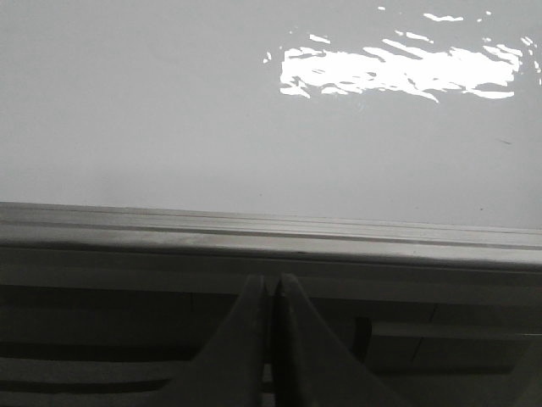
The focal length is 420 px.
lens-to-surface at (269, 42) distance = 207 millimeters.
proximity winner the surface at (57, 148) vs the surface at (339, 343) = The surface at (339, 343).
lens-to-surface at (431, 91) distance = 207 millimeters.
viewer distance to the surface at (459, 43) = 212 millimeters.
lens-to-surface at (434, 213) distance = 198 millimeters.
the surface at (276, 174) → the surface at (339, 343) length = 123 millimeters.
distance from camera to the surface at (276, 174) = 197 millimeters.
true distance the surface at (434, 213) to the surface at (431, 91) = 60 millimeters.
